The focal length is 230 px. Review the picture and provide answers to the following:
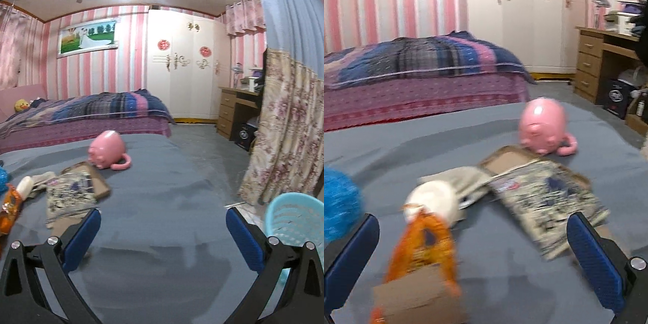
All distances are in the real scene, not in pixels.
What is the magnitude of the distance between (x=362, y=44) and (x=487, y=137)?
9.802ft

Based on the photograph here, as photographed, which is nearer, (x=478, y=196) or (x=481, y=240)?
(x=481, y=240)

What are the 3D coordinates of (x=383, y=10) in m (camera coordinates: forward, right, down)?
(2.254, -1.283, -1.932)

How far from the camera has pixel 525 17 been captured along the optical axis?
2239 millimetres

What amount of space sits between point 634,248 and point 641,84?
1.952 m

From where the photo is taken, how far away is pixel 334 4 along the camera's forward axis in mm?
1962

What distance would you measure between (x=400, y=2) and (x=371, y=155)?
2.937 metres

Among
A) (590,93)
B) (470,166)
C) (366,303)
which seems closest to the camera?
(366,303)

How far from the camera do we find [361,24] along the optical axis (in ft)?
7.415

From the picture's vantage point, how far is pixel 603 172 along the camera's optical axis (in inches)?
12.48

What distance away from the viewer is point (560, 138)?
13.45 inches

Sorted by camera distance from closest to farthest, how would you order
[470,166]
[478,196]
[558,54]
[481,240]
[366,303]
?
[366,303] → [481,240] → [478,196] → [470,166] → [558,54]

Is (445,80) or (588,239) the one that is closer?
(588,239)

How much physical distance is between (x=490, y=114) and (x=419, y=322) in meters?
0.379

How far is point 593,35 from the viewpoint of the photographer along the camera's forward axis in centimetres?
178.4

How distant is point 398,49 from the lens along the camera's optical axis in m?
1.310

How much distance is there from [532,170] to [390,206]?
181mm

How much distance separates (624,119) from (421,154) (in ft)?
6.446

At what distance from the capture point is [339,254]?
0.069 m

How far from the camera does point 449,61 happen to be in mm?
1088

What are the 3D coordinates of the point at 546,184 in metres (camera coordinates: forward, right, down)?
(0.264, 0.071, 0.026)

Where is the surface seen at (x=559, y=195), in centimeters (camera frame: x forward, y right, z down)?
(24.8, 8.3, 3.8)

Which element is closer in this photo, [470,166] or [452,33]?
[470,166]
